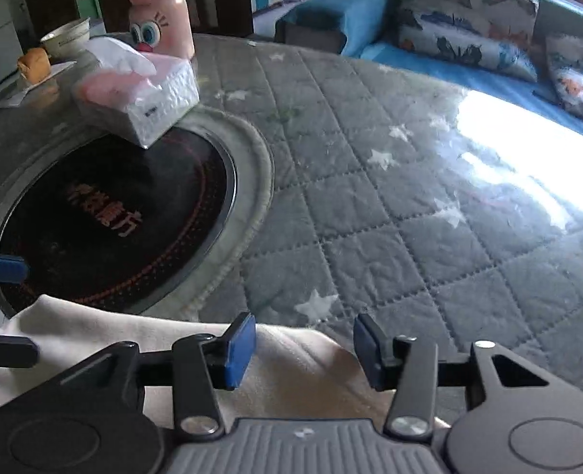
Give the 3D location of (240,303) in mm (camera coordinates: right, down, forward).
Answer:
(-29, 38, 198)

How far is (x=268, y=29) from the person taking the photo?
2406 millimetres

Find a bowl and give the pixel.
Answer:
[65,39]

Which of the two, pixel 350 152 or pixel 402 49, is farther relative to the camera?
pixel 402 49

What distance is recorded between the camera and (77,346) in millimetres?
136

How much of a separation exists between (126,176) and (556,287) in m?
0.345

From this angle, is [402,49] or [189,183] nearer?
[189,183]

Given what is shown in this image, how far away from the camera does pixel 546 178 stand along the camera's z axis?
0.252 meters

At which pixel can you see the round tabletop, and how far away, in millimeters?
(424, 210), 235 millimeters

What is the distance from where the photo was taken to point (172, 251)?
0.226 metres

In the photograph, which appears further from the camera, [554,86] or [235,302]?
[554,86]

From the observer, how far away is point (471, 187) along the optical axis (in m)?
0.248

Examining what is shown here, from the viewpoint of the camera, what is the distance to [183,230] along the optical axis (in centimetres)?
23.8

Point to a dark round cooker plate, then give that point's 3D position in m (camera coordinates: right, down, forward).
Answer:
(111, 219), at (-0.140, -0.014, 0.250)

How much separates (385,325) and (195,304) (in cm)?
10.9

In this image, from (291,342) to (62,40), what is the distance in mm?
753

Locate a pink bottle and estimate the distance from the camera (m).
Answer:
[159,13], 0.361 m

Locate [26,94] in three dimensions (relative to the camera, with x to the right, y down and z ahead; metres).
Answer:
(-0.475, -0.250, 0.460)

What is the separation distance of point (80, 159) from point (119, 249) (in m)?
0.148

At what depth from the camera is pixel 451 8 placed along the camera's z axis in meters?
1.146

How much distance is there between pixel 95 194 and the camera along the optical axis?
27.1 cm
